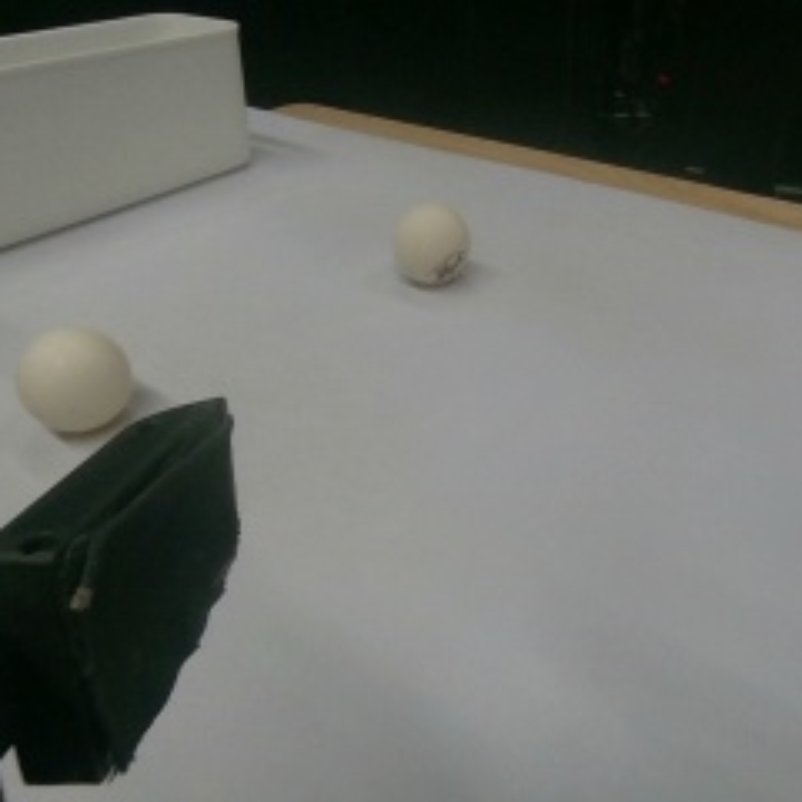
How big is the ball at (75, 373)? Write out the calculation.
Physical size ≈ 3.8 cm
Edges: (75, 329), (75, 432)
Size in the image = 432 − 329 = 103 px
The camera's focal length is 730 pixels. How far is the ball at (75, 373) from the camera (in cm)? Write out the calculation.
Distance = focal length × physical size / size in the image = 730 × 3.8 / 103 = 26.9 cm
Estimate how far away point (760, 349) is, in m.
0.318
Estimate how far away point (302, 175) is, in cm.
51.2
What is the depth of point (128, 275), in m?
0.390
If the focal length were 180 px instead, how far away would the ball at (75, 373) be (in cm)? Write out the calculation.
Distance = focal length × physical size / size in the image = 180 × 3.8 / 103 = 6.6 cm
